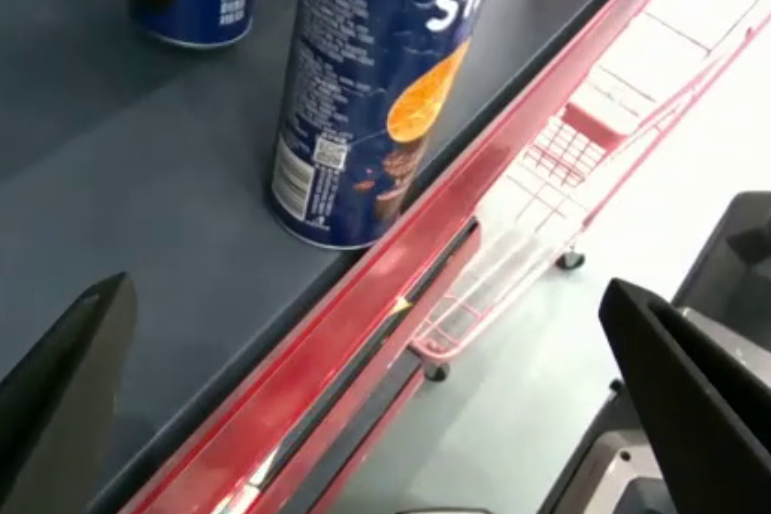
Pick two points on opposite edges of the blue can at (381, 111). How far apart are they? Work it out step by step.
True span ≈ 6.0 cm
Opposite edges: (284, 97), (436, 120)
Span in pixels = √((436 − 284)² + (120 − 97)²) = 154 px
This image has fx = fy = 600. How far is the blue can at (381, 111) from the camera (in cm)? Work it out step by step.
Depth = focal length × true span ÷ span in pixels = 600 × 6.0 ÷ 154 = 23.4 cm
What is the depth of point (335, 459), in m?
1.114
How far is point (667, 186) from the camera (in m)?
1.925
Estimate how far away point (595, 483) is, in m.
0.401
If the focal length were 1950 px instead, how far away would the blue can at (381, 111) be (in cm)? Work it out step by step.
Depth = focal length × true span ÷ span in pixels = 1950 × 6.0 ÷ 154 = 76.0 cm
